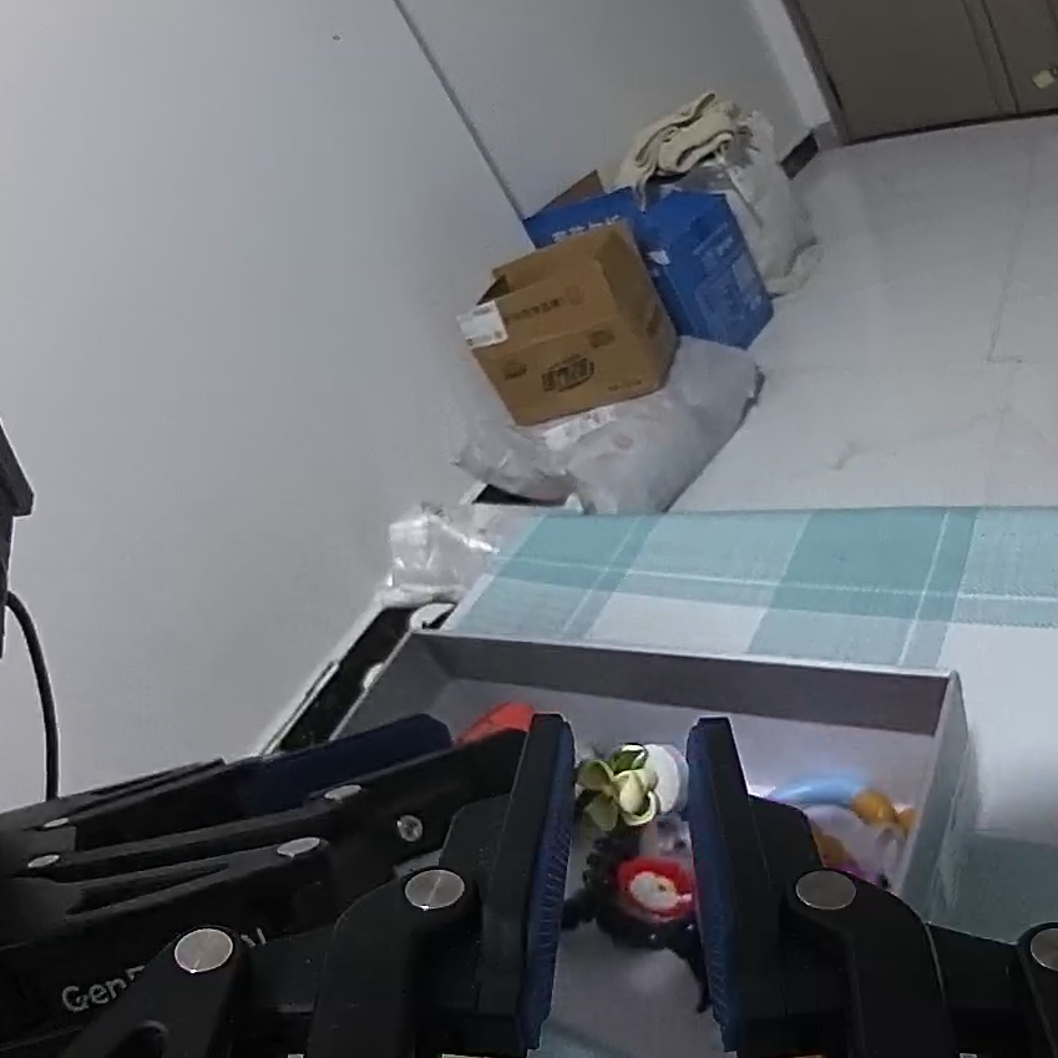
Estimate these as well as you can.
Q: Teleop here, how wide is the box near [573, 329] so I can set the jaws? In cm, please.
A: 28.7 centimeters.
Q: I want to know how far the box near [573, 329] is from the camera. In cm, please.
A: 106.7 centimeters.
